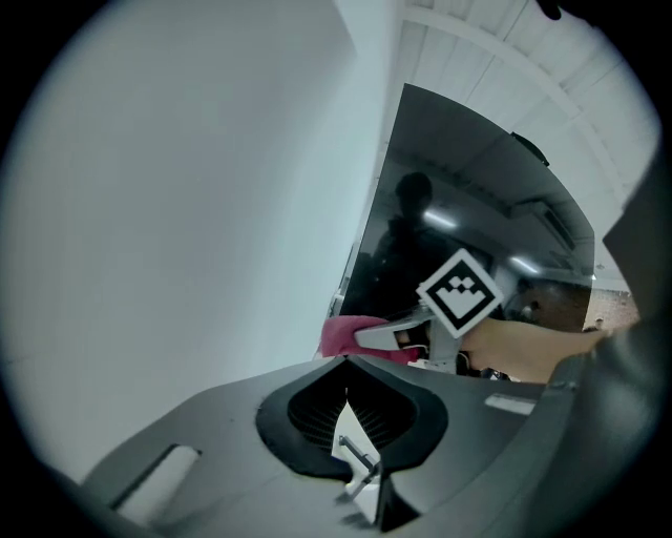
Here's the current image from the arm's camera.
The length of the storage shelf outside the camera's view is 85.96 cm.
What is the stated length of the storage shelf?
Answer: 85.96 cm
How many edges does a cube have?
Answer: A cube has twelve edges.
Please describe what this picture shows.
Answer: A fisheye view from a gripper shows a pale wall, a large glossy dark panel with reflections, a person's arm, a pinkish-red item and a black-and-white square marker.
Which is more close to camera, the cloth seen at (347,337) or pixel (441,295)?
Answer: Pixel (441,295)
hey which is further back, pixel (460,368) or pixel (347,351)
Answer: Pixel (347,351)
distance camera pixel (469,264)
[centimeters]
Answer: ~13 centimetres
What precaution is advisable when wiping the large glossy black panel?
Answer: Wipe gently with a soft cloth.
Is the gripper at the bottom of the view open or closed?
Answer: It is not clear from this view whether the gripper is open or closed.
